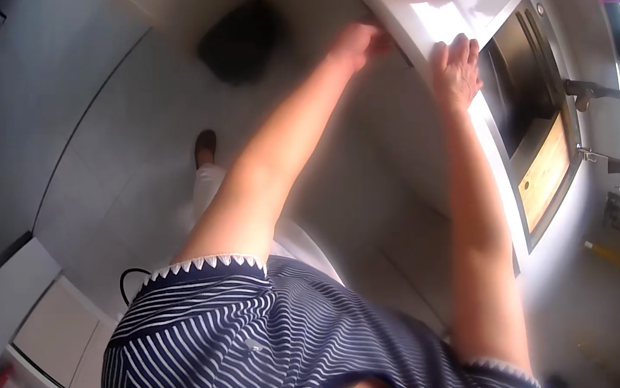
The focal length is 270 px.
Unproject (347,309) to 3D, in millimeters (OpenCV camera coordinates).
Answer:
(37, 117, 247)

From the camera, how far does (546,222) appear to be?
1.890 ft

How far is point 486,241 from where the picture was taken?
0.801 ft

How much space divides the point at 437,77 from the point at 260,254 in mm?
353

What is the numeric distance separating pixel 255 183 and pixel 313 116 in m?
0.121

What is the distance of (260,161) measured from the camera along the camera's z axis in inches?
10.86

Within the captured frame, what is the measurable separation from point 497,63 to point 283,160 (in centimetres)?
73.0

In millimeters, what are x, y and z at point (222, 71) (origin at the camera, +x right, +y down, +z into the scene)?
(-338, -461, 896)

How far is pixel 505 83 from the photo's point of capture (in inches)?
23.41

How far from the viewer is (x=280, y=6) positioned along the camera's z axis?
1.991 feet

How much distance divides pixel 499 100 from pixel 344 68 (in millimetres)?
598

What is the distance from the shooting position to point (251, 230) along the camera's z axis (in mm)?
221

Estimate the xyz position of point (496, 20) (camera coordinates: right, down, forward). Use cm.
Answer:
(36.9, -32.2, 33.4)

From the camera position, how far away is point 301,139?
31.2 centimetres

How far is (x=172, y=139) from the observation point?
3.427 feet

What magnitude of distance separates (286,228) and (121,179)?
32.26 inches

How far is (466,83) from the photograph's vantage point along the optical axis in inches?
13.07

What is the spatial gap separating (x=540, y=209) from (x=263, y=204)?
812mm
